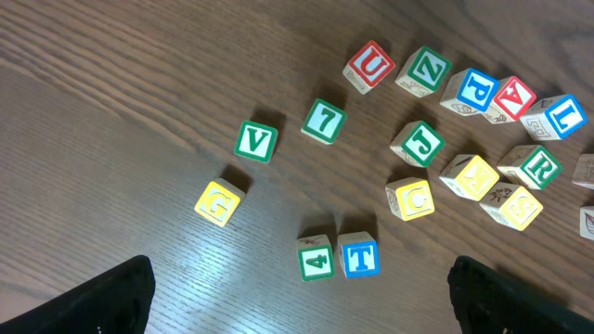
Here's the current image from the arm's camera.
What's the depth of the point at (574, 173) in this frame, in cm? 29.6 cm
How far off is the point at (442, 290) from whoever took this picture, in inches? 11.8 in
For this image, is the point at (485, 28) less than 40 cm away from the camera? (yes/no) Yes
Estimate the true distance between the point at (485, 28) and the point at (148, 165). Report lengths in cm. 34.8 cm
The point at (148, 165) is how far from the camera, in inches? 11.2 in
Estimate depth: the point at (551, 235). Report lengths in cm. 30.0 cm
